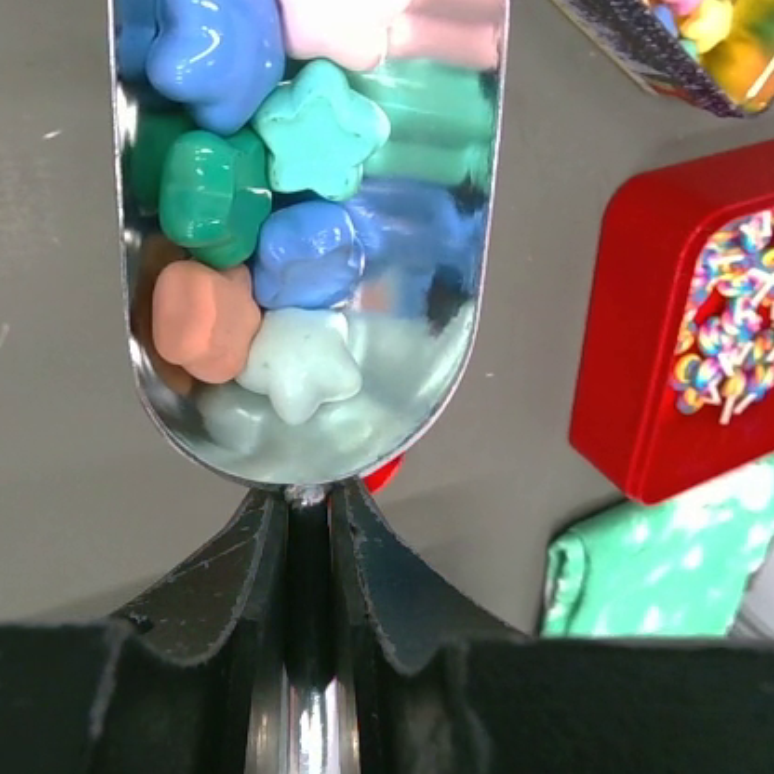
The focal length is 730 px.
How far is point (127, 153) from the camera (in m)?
0.118
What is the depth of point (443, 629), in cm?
7.3
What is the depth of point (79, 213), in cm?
26.4
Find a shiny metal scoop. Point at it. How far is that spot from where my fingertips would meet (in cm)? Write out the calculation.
Where the fingertips would meet: at (312, 485), depth ≈ 14.9 cm
Shiny metal scoop: at (408, 6), depth ≈ 11.4 cm
Ahead = object depth - fingertip depth = 11.4 - 14.9 = -3.5 cm
Right of the fingertips ≈ 1.6 cm
Down from the fingertips ≈ -8.0 cm
Distance = sqrt(ahead^2 + right^2 + down^2) = sqrt((-3.5)^2 + 1.6^2 + (-8.0)^2) = 8.9 cm
